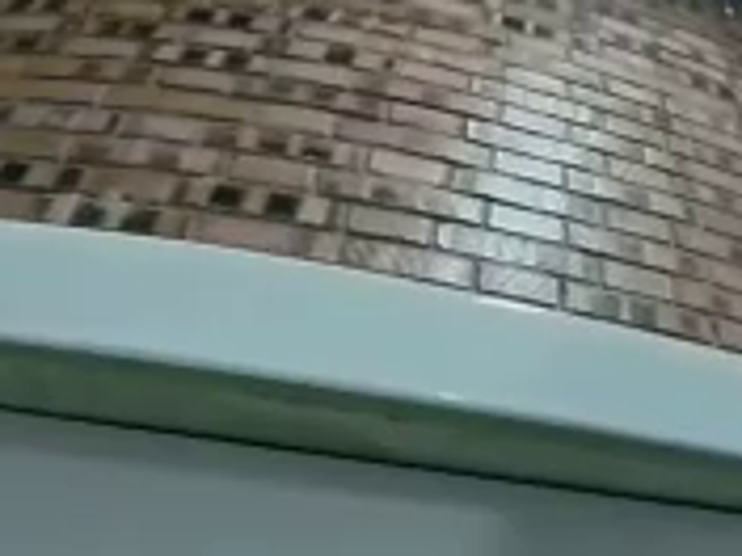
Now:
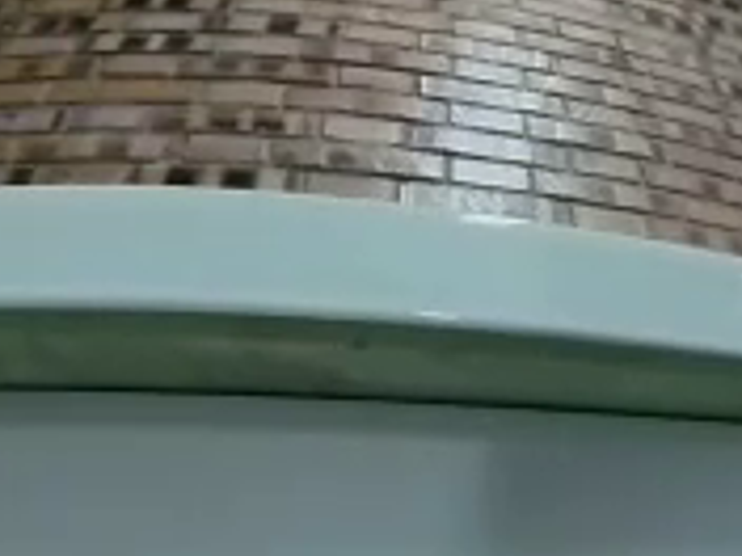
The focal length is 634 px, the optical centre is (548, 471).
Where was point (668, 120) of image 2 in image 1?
[703, 184]
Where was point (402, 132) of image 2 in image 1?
[445, 174]
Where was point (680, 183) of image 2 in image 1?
[710, 247]
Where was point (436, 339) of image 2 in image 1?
[466, 419]
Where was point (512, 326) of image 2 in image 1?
[537, 414]
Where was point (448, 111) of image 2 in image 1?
[492, 157]
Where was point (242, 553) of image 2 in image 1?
out of view
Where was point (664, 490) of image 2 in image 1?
out of view
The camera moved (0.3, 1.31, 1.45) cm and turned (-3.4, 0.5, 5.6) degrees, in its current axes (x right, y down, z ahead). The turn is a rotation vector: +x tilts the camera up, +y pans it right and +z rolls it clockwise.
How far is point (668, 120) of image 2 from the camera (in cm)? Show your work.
Match in image 1: (703, 184)
Lens distortion: too large to triangulate
Depth by eye ≈ 100.8 cm
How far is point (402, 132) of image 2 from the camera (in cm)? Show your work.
Match in image 1: (445, 174)
Lens distortion: too large to triangulate
Depth by eye ≈ 84.3 cm
